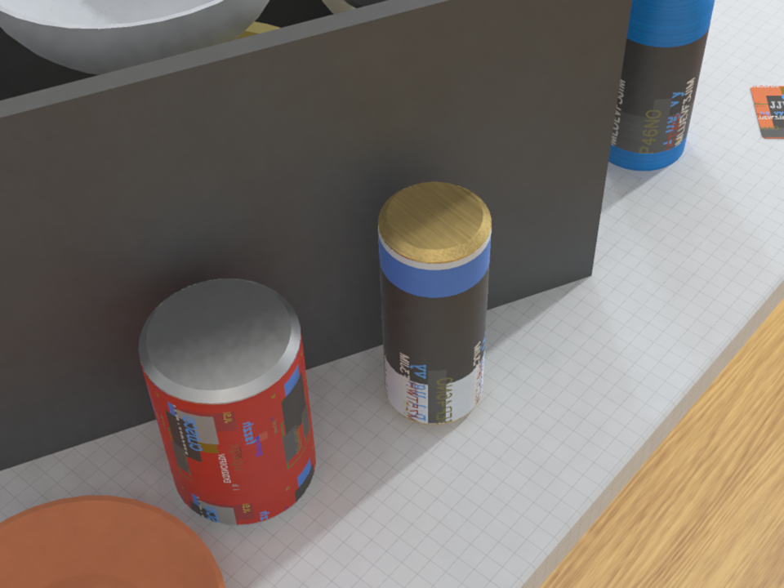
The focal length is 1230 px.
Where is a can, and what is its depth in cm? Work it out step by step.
Pixel: (434, 300)
Edge pixels: (381, 303), (487, 303)
Span in the image = 487 - 381 = 106 px
True span ≈ 5.1 cm
Depth = focal length * true span / span in the image = 1230 * 5.1 / 106 = 59.2 cm
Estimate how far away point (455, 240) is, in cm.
56.2
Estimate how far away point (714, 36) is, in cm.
87.7
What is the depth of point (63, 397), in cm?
62.3
